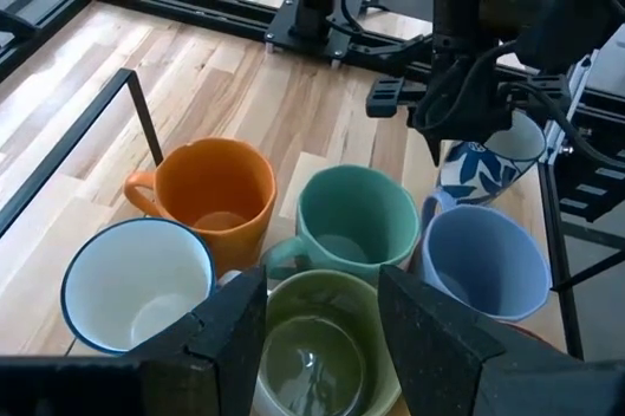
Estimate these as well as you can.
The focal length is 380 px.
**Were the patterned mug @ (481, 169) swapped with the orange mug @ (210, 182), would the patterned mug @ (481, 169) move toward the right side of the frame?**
no

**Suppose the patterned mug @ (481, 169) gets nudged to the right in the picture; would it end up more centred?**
no

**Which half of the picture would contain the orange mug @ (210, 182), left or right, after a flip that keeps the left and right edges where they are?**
left

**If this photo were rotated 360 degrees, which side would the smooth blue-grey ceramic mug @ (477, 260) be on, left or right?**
right

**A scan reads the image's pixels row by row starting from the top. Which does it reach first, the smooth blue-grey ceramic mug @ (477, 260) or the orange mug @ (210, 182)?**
the orange mug

